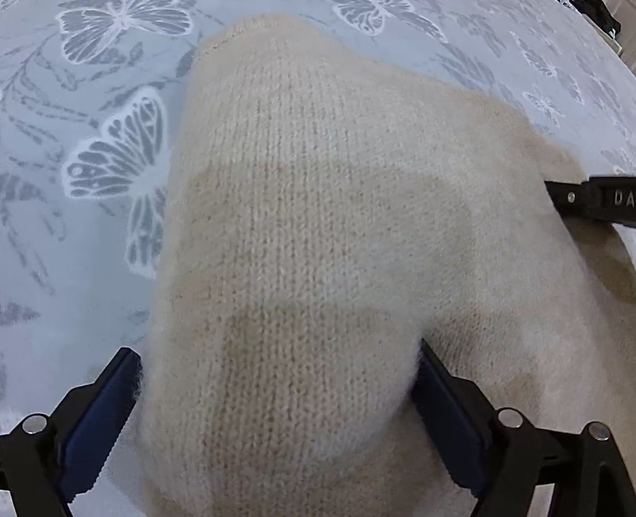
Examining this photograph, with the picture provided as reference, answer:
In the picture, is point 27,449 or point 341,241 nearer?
point 27,449

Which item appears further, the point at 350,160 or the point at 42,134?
the point at 42,134

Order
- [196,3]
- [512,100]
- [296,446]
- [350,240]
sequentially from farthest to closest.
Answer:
[512,100], [196,3], [350,240], [296,446]

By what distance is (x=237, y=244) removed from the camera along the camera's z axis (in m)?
0.090

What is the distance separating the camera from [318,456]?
80mm

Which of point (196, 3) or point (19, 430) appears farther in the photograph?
point (196, 3)

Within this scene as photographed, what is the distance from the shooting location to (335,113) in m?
0.114

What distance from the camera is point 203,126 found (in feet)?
0.354

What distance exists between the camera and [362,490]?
0.087 m

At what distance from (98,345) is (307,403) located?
0.096m

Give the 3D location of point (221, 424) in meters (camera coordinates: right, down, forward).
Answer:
(-0.022, 0.039, 0.076)

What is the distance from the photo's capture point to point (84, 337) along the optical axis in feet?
0.402

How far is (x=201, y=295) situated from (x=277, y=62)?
0.300 ft

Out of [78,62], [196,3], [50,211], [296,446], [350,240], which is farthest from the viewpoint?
[196,3]

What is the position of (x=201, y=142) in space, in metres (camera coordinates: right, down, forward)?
(-0.036, -0.037, 0.105)

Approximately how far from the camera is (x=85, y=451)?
0.063 metres

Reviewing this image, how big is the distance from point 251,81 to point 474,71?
0.916 ft

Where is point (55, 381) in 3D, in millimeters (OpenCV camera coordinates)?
(-104, 52, 111)

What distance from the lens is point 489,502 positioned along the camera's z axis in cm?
4.9

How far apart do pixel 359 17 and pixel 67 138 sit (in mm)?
275

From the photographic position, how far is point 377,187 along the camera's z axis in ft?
0.354

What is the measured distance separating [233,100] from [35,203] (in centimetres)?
11.8
